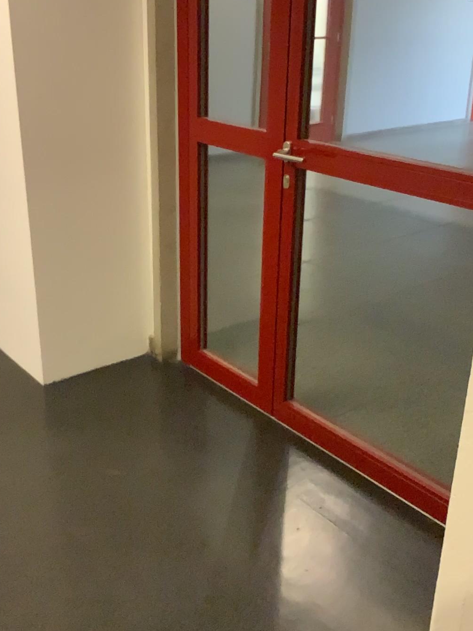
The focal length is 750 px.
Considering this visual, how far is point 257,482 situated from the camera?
2566mm

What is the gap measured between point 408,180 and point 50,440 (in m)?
1.58

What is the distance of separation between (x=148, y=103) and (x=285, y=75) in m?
0.77

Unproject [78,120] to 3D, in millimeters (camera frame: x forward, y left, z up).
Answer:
(2880, 611, 753)

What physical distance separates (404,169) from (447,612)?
1.22 meters

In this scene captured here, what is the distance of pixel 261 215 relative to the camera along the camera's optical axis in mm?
2725

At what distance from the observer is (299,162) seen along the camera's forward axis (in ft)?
8.24

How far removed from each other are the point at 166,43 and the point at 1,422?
1590 mm

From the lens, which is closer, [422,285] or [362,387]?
[362,387]

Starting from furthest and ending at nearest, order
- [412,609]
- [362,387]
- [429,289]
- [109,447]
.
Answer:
1. [429,289]
2. [362,387]
3. [109,447]
4. [412,609]

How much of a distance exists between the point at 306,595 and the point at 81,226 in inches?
66.7

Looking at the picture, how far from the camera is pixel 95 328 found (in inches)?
128

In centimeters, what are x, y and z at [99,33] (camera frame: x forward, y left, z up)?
(281, 52, 107)

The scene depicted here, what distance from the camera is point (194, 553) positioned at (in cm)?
223

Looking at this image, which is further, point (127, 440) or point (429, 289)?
point (429, 289)

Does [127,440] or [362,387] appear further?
[362,387]

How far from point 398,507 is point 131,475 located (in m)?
0.90

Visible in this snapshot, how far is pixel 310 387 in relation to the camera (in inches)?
126

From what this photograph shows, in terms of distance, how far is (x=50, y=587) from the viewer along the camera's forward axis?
2.08 m

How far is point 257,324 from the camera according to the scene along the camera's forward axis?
2927mm

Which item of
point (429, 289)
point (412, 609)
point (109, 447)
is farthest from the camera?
point (429, 289)

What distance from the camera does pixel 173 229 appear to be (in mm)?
3115

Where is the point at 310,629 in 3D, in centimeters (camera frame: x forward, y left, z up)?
(197, -19, -82)
